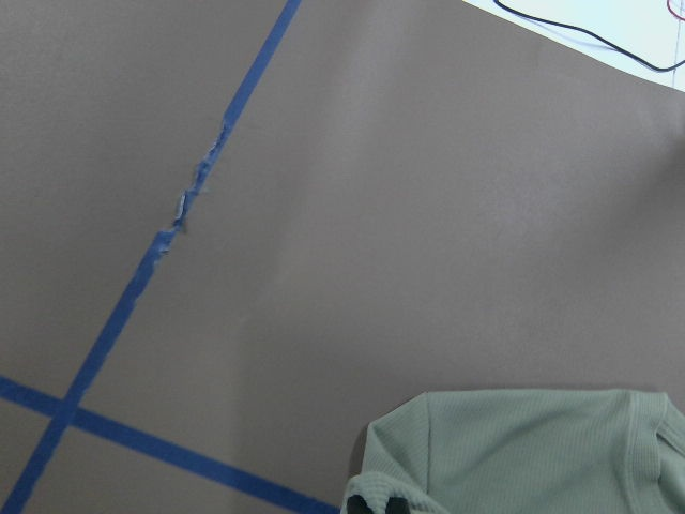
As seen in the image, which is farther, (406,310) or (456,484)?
(406,310)

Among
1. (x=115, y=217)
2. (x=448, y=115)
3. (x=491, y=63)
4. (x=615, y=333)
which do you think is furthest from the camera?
(x=491, y=63)

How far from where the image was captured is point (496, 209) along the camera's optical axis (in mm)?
359

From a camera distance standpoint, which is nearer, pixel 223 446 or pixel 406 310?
pixel 223 446

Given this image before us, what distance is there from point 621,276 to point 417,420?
18.8 cm

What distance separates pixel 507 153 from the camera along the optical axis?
37.7 cm

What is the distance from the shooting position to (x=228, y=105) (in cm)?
34.5

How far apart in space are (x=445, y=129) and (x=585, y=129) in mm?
121

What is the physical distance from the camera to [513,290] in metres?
0.339

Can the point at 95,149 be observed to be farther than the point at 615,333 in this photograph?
No

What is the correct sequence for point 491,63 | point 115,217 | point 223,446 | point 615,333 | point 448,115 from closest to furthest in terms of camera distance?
point 223,446
point 115,217
point 615,333
point 448,115
point 491,63

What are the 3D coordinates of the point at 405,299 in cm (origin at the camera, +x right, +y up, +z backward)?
(4.0, -2.5, -32.2)

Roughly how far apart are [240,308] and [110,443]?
0.099 m

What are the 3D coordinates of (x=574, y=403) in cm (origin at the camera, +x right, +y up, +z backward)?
(14.9, -9.2, -32.0)

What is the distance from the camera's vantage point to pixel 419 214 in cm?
34.5

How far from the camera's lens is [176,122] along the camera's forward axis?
334mm

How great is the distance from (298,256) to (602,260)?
221 millimetres

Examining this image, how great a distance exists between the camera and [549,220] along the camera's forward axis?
36.4 cm

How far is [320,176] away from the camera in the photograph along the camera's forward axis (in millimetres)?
341

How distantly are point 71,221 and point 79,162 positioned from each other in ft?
0.132

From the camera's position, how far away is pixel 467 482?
0.951 feet

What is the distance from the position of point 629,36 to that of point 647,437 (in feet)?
1.642

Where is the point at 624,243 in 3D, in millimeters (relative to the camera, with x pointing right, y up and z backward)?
(209, 12, -370)
